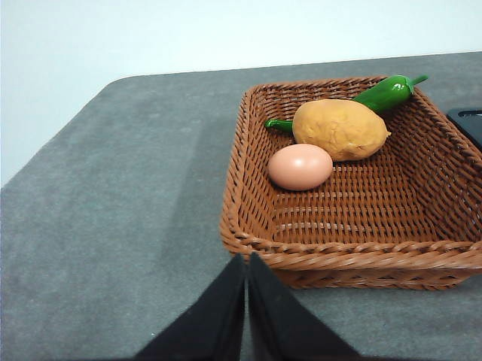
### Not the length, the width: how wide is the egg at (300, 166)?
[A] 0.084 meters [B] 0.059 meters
B

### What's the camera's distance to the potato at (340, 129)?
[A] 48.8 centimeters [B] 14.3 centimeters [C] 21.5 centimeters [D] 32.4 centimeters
D

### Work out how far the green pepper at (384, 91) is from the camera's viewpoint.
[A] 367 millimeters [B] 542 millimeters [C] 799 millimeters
A

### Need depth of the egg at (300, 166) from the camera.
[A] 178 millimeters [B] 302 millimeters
B

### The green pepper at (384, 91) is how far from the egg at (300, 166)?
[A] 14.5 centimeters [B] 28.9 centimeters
A

